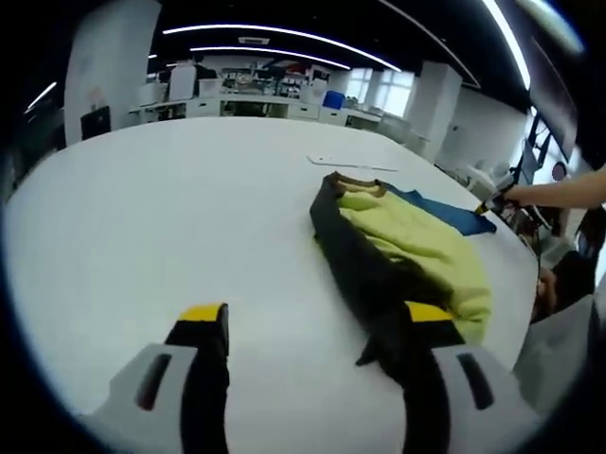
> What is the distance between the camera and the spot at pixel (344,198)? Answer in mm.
The camera is 307 mm from the spot at pixel (344,198).
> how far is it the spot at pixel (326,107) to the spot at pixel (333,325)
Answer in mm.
I get 2537 mm.
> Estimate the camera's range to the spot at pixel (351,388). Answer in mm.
Its depth is about 118 mm.
